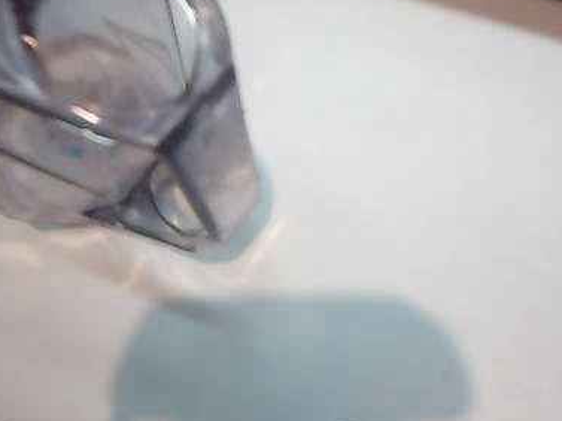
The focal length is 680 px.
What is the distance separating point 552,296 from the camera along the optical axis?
0.550ft

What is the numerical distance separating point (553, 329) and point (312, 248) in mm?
60

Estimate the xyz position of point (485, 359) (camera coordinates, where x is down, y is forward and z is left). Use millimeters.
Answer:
(35, 165, -48)

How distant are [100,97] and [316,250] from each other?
0.309 ft

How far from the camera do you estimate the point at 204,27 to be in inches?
3.63

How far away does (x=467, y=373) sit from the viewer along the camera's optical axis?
0.539 ft

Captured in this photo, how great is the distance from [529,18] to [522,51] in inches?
0.39

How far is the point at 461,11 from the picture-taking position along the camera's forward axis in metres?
0.190

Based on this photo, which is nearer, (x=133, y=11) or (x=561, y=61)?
(x=133, y=11)

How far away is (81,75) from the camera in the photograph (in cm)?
9.1

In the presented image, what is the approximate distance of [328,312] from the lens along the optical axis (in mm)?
171

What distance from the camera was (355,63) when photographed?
189 millimetres

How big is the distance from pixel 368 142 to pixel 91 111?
0.340ft

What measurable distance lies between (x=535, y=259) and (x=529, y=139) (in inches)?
1.23

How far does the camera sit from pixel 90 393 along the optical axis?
0.560 ft

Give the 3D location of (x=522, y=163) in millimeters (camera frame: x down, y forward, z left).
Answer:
(-12, 177, -61)

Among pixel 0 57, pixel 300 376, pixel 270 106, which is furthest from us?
pixel 270 106

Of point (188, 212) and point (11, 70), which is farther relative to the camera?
point (188, 212)

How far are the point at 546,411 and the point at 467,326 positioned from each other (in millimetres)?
25

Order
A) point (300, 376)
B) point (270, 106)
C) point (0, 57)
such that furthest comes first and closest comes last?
point (270, 106) > point (300, 376) > point (0, 57)

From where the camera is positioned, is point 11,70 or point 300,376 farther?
point 300,376

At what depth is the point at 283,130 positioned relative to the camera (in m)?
0.186

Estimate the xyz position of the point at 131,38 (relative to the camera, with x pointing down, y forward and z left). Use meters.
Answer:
(-0.024, 0.092, 0.021)
